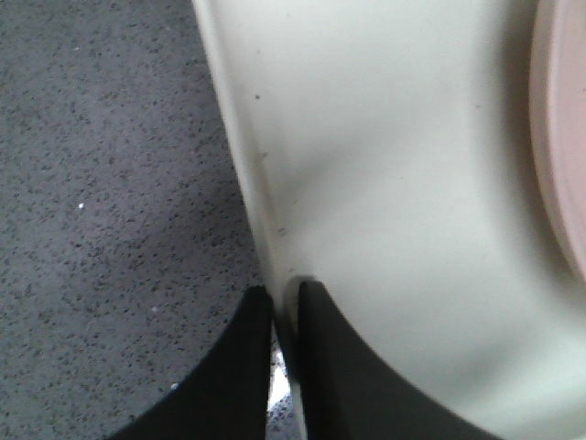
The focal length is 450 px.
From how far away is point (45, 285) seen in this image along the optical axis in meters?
0.265

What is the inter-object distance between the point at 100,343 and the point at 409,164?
8.36 inches

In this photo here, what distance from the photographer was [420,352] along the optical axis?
14.3 centimetres

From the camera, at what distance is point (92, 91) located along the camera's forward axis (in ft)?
0.936

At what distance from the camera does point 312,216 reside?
5.28 inches

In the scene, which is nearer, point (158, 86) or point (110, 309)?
point (110, 309)

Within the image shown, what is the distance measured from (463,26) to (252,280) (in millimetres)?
188

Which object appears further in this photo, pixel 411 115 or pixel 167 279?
pixel 167 279

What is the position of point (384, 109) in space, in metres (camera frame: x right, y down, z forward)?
(0.030, -0.027, 0.134)

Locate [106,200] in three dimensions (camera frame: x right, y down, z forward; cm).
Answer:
(-10.5, 0.0, 27.5)

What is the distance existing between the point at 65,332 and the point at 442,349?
0.213 meters

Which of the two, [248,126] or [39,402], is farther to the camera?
[39,402]

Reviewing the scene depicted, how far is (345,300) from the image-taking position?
0.453ft

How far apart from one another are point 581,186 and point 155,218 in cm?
21.7

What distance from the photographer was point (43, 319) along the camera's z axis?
0.860ft

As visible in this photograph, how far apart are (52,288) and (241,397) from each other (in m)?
0.235

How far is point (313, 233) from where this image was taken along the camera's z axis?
134 mm

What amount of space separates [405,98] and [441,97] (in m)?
0.011

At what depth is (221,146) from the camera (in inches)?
11.16

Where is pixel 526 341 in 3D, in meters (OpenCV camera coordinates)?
(0.078, 0.045, 0.144)

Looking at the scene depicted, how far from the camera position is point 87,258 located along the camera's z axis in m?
0.269
